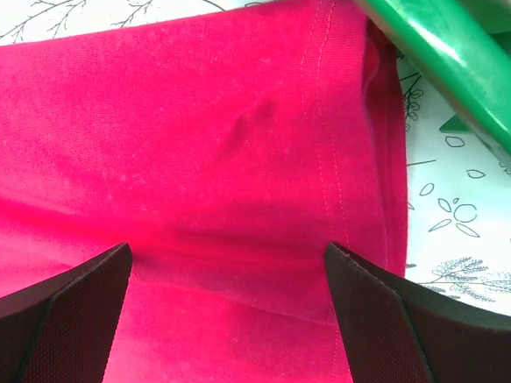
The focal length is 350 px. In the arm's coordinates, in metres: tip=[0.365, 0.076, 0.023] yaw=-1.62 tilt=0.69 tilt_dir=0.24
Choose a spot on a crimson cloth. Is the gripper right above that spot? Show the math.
Crimson cloth: at (229, 142)
Spot straight below the gripper: (232, 244)
Gap right in the image ≈ 0.000 m
Gap up in the image ≈ 0.046 m
Image right, in the arm's axes = (cos(yaw), sin(yaw)) = (cos(-1.62), sin(-1.62)) = (-0.049, -0.999)
Image up, in the arm's axes = (-sin(yaw), cos(yaw)) = (0.999, -0.049)
Move = gap right × image right + gap up × image up = 0.000 × (-0.049, -0.999) + 0.046 × (0.999, -0.049) = (0.046, -0.002) m
Goal = tip + move = (0.365, 0.076) + (0.046, -0.002) = (0.411, 0.074) m
Distance to move = √(0.046² + (-0.002)²) = 0.046 m
Lined up (within 0.02 m)? 0.046 ≥ 0.02, so no
